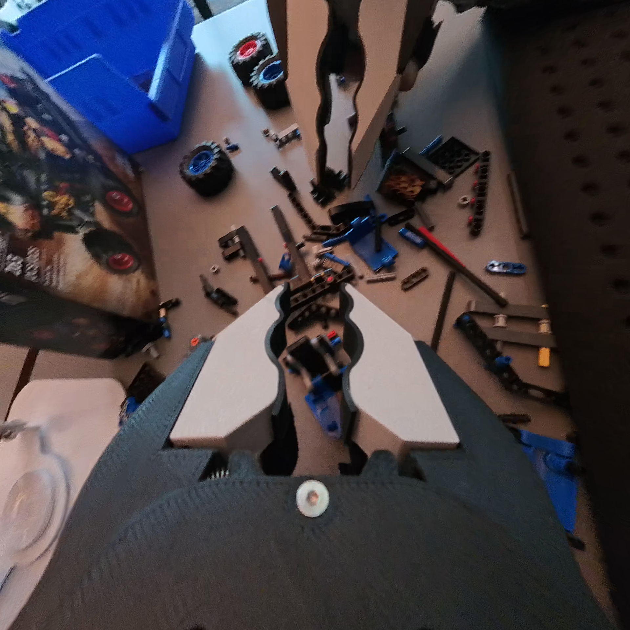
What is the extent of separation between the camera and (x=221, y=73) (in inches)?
14.44

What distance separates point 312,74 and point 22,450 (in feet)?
1.376

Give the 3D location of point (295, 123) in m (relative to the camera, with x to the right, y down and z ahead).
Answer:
(-0.022, -0.213, 0.295)

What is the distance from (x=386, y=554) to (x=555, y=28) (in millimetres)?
356

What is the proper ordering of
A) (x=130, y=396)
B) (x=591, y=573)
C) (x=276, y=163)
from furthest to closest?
(x=276, y=163) > (x=130, y=396) > (x=591, y=573)

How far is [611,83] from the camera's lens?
181 millimetres

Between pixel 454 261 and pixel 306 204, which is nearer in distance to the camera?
pixel 454 261

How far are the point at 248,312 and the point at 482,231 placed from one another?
7.38 inches

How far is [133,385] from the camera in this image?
253 mm

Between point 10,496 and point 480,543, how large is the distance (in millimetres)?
395

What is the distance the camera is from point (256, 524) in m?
0.046

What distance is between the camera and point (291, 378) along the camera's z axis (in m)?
0.211

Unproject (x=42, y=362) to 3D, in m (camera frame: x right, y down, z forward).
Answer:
(-0.314, 0.055, 0.305)

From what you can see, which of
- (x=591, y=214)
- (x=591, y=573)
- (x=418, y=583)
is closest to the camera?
(x=418, y=583)

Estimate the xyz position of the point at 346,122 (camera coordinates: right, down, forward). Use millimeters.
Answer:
(32, -197, 272)

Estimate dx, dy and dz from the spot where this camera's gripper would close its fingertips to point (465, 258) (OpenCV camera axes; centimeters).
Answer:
(11.2, -2.7, 4.5)

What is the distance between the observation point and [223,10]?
6.192ft

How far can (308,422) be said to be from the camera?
0.645ft

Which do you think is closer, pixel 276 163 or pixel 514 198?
pixel 514 198

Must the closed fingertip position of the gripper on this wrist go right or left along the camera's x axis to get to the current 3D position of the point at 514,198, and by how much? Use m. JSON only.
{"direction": "right", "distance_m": 0.145}

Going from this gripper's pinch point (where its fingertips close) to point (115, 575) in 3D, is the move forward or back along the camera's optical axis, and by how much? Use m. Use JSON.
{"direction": "back", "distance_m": 0.111}

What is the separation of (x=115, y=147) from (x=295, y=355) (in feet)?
1.207

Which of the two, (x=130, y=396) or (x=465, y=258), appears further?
(x=130, y=396)

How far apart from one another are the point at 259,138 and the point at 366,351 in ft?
1.038

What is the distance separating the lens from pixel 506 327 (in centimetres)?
17.5

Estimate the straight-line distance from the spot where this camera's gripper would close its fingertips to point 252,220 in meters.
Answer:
0.159

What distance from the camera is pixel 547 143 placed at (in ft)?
0.594
